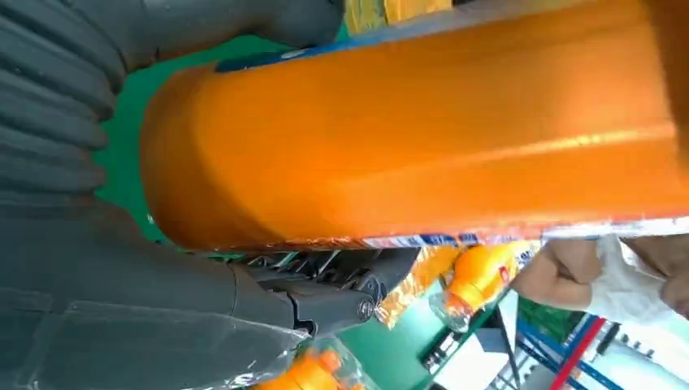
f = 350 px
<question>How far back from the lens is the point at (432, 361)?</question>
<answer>63.9 cm</answer>
